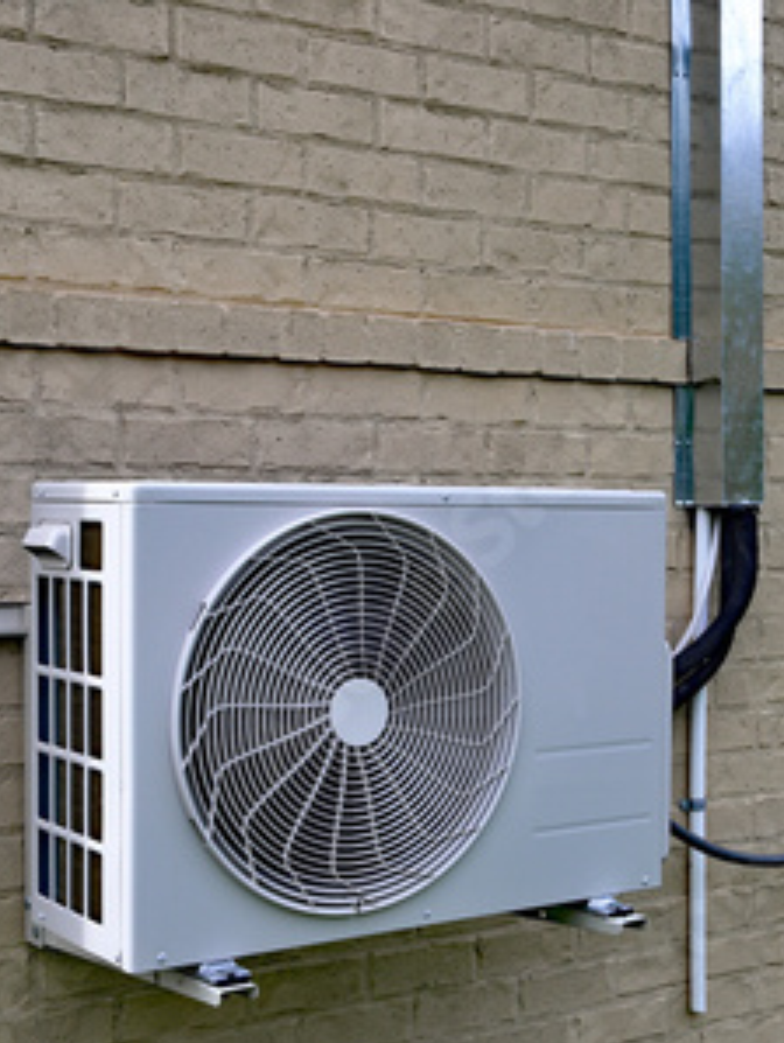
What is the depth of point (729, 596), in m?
3.510
